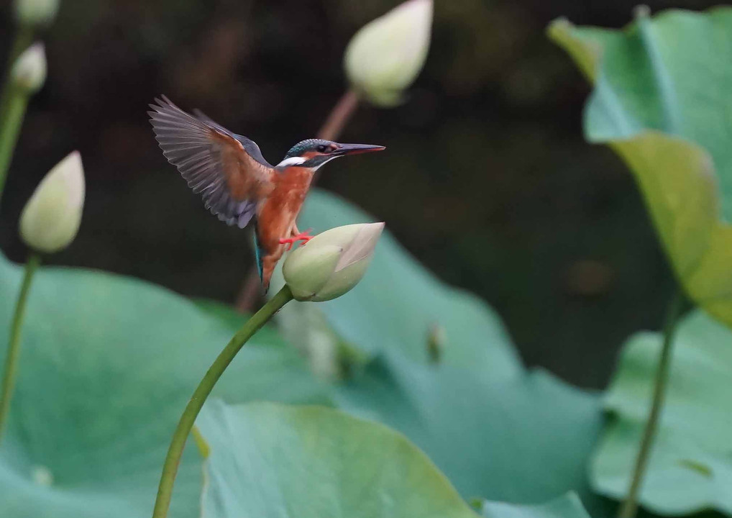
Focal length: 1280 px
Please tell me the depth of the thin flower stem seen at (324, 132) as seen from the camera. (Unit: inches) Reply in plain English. The thin flower stem seen at (324, 132) is at a depth of 39.7 inches.
